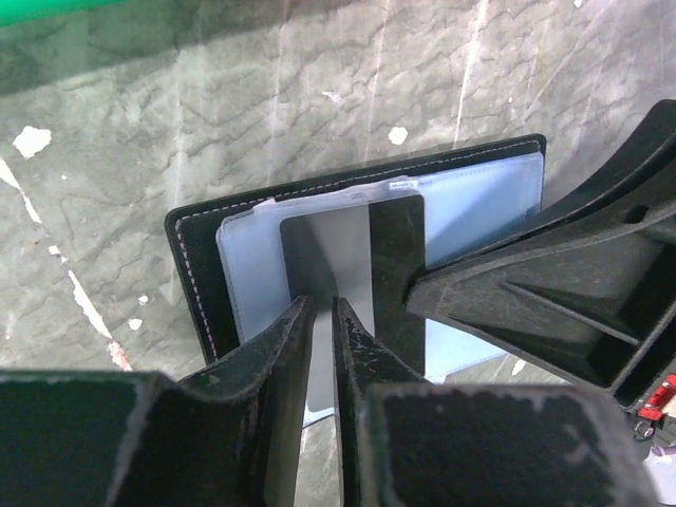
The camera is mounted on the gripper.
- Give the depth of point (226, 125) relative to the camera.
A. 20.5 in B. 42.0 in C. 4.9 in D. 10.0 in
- C
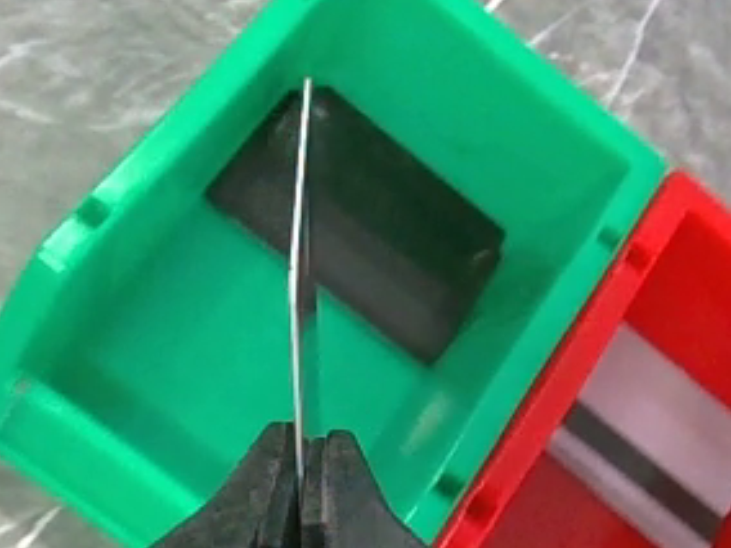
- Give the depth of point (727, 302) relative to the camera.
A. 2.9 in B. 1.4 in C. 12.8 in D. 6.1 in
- C
